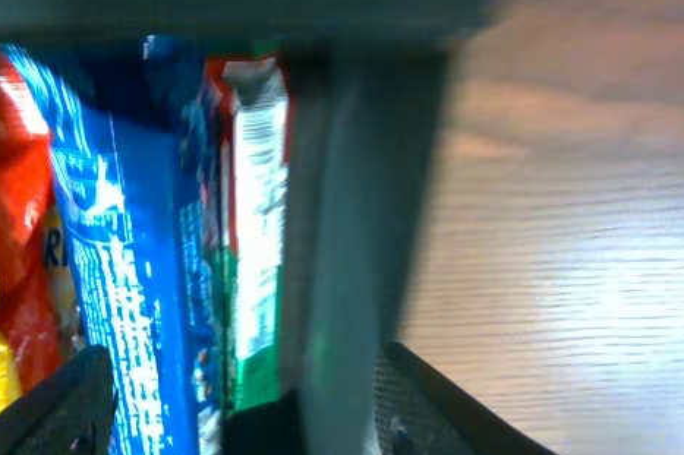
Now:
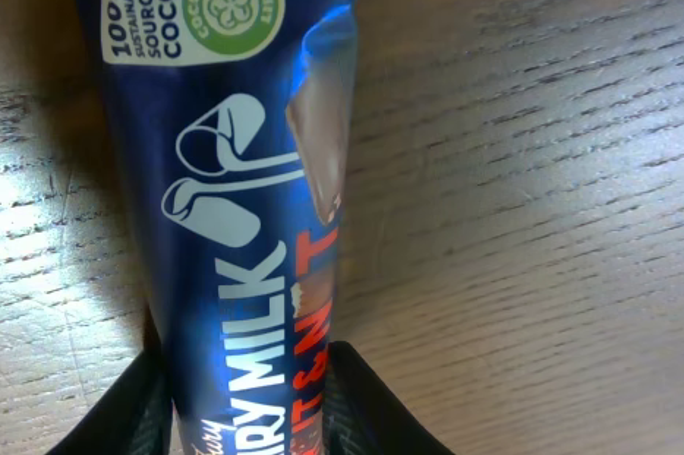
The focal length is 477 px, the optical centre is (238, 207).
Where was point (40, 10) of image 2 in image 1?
out of view
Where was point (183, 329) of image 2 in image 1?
moved
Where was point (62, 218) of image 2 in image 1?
out of view
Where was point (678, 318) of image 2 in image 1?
out of view
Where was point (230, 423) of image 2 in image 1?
out of view
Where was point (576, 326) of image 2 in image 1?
out of view
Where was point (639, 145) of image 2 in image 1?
out of view
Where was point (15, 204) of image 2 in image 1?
out of view
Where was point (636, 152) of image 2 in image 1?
out of view
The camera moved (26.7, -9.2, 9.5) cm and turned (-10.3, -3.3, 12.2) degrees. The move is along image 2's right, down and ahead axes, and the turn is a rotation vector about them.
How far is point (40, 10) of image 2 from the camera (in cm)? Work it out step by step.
Same point in image 1: out of view, so can't triangulate
Depth by eye ≈ 5.7 cm
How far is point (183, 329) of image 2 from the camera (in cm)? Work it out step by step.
Same point in image 1: it moved, so can't triangulate
Depth by eye ≈ 7.3 cm
